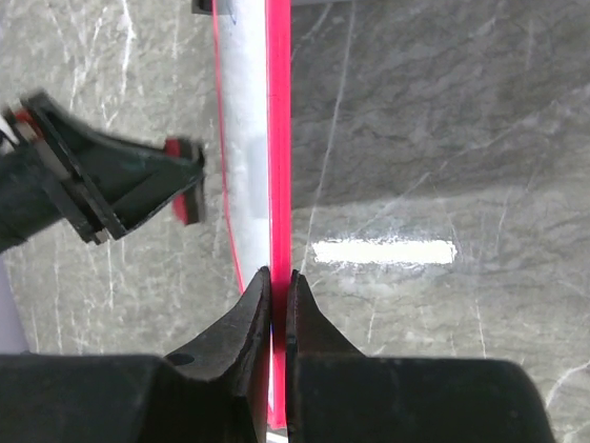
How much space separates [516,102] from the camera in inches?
10.40

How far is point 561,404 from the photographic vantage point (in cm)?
29.0

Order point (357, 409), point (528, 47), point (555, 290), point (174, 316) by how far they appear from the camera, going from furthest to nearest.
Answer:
point (174, 316), point (555, 290), point (528, 47), point (357, 409)

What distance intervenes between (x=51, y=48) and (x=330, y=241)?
0.43 m

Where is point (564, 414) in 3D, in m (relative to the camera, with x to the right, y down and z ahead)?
(0.195, 0.139, 0.291)

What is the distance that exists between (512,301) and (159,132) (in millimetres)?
369

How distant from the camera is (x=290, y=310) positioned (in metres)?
0.10

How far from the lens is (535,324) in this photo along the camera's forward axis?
287 millimetres

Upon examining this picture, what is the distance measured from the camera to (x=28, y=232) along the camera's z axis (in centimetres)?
27.3

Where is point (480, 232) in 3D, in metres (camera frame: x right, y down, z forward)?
(0.132, 0.008, 0.294)

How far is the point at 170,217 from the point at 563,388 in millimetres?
394

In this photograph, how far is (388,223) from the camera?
329 mm

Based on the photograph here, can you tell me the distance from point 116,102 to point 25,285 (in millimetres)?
428

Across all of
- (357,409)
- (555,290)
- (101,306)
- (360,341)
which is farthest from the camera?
(101,306)

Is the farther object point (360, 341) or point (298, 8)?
point (360, 341)

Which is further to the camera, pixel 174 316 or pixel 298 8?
pixel 174 316

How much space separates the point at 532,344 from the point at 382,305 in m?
0.11

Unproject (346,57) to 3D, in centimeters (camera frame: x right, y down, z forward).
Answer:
(3.9, -12.5, 31.6)

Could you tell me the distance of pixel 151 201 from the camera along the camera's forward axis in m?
0.30

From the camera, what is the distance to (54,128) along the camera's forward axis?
0.827ft

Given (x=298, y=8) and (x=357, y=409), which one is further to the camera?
(x=298, y=8)

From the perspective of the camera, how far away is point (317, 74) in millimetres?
332

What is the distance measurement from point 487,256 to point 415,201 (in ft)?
0.21
